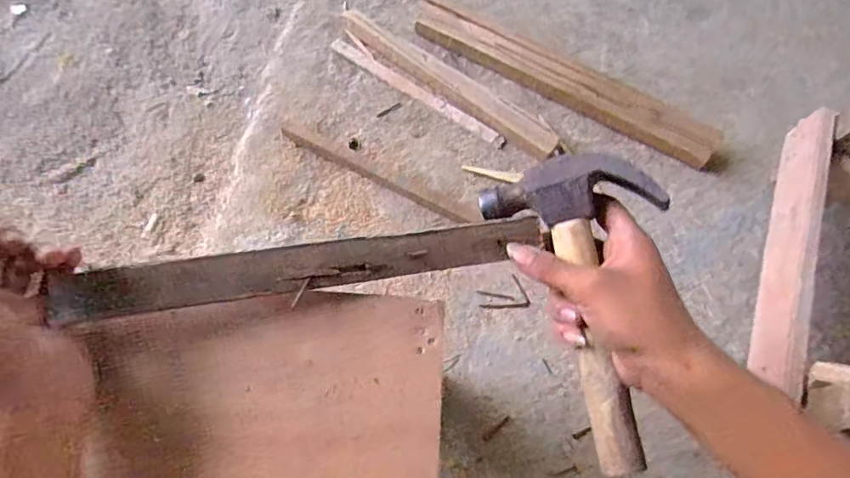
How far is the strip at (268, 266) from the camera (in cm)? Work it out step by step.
Opposite edges: (46, 300), (542, 232)
Real size ≈ 32.9 cm
Size in pixels = √((542 - 46)² + (300 - 232)²) = 501 px
Focal length ≈ 540 px
Distance from the camera = focal length · real size / size in pixels = 540 · 32.9 / 501 = 35.5 cm
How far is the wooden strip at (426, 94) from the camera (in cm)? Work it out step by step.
Opposite edges: (331, 43), (504, 142)
Real size ≈ 26.3 cm
Size in pixels = √((504 - 331)² + (142 - 43)²) = 199 px
Distance from the camera = focal length · real size / size in pixels = 540 · 26.3 / 199 = 71.4 cm
